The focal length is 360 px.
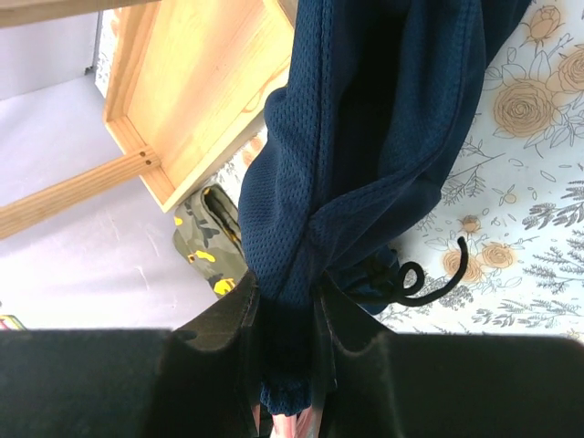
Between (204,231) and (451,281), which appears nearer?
(451,281)

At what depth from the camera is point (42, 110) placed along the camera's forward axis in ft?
2.578

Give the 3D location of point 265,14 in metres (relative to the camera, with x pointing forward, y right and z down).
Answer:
(0.378, -0.029, -0.222)

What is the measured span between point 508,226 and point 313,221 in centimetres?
27.9

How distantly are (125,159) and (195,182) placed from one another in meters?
0.219

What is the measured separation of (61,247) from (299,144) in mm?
800

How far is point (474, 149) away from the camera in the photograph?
30.5cm

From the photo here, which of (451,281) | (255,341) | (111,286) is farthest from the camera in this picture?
(111,286)

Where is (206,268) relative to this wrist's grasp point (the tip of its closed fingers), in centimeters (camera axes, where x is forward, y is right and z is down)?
(64.3, -18.8, 8.2)

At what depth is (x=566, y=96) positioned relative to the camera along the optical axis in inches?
9.61

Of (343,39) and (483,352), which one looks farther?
(343,39)

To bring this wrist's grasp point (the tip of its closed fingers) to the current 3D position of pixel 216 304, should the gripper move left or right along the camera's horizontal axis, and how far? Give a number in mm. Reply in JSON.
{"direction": "left", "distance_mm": 19}

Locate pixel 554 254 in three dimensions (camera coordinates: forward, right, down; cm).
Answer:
(30.3, 22.4, 2.7)

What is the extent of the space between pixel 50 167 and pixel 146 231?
0.788 ft

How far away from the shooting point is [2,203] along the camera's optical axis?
0.710 metres

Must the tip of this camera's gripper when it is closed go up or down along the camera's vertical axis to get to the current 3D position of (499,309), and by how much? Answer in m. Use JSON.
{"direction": "down", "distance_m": 0.071}

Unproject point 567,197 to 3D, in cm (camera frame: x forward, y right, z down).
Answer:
(27.5, 21.3, -2.0)

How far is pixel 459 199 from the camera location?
33.8 cm

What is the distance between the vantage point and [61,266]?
73.6 cm

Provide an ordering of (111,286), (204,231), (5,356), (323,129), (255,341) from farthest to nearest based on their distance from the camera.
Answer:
(111,286)
(204,231)
(323,129)
(255,341)
(5,356)

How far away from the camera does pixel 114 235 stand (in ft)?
2.631

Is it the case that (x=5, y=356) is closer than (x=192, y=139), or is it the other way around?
(x=5, y=356)

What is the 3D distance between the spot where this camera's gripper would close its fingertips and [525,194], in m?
0.247

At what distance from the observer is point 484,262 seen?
1.162ft

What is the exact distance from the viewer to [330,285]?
0.114 m

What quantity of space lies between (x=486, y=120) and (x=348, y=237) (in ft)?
0.742

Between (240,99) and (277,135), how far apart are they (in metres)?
0.394
